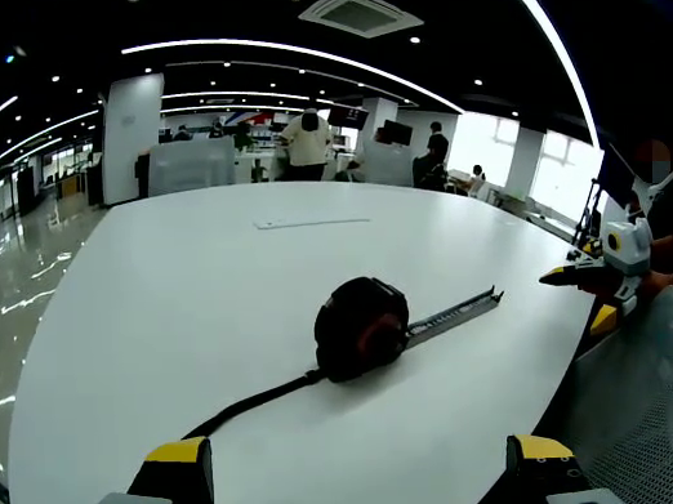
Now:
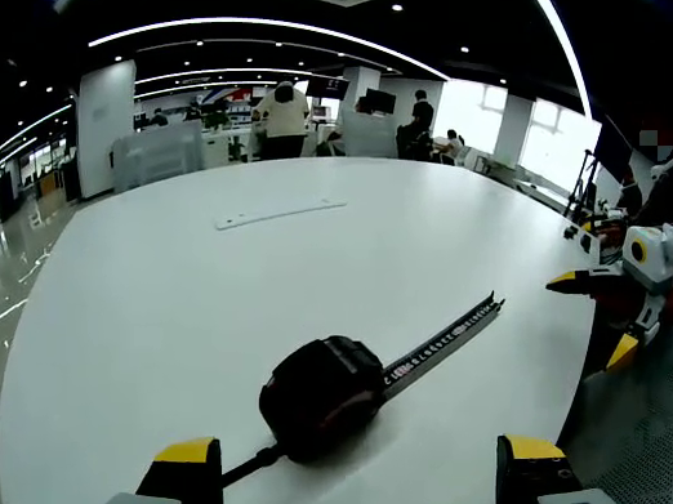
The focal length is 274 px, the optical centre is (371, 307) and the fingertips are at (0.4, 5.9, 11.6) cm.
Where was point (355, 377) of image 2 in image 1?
[391, 300]
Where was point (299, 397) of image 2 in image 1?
[344, 318]
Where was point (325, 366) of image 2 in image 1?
[366, 293]
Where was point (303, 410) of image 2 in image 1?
[346, 328]
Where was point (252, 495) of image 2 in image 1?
[292, 409]
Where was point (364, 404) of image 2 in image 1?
[393, 332]
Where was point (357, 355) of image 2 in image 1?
[391, 288]
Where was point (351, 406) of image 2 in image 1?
[385, 326]
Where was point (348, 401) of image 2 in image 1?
[384, 318]
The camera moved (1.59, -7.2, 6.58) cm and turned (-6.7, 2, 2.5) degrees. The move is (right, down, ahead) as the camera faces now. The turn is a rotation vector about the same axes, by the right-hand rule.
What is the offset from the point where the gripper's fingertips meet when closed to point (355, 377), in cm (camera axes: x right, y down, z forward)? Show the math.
In image 1: (391, 300)
Lens distortion: small
Corrected for the turn = (391, 300) rotated by (6.7, -2, -2.5) degrees = (381, 267)
Disparity in y = 267 - 377 = -110 px
Pixels from centre = 267 - 307 = -40 px
Depth = (focal length * move down - pixels from centre * move ahead) / disparity = (274 * (-7.2) - (-40) * 6.58) / (-110) = (-1972.8 - (-263.2)) / (-110) = -1709.6 / (-110) = 15.5 cm
Right of the camera = (x - centre x) * depth / focal length = (355 - 371) * 15.5 / 274 = -0.9 cm
Down from the camera = (y - centre y) * depth / focal length = (377 - 307) * 15.5 / 274 = 4.0 cm
Offset = (right, down, depth) - fingertips = (-0.9, 4.0, 15.5) - (0.4, 5.9, 11.6) = (-1.3, -1.9, 3.9) cm
Between the fingers? no
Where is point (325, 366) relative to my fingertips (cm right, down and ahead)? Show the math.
In image 1: (366, 293)
Lens distortion: small
Corrected for the turn = (366, 293) rotated by (6.7, -2, -2.5) degrees = (355, 261)
Disparity in y = 261 - 366 = -105 px
Pixels from centre = 261 - 307 = -46 px
Depth = (focal length * move down - pixels from centre * move ahead) / disparity = (274 * (-7.2) - (-46) * 6.58) / (-105) = (-1972.8 - (-302.68)) / (-105) = -1670.12 / (-105) = 15.9 cm
Right of the camera = (x - centre x) * depth / focal length = (325 - 371) * 15.9 / 274 = -2.7 cm
Down from the camera = (y - centre y) * depth / focal length = (366 - 307) * 15.9 / 274 = 3.4 cm
Offset = (right, down, depth) - fingertips = (-2.7, 3.4, 15.9) - (0.4, 5.9, 11.6) = (-3.1, -2.5, 4.3) cm
Between the fingers? no
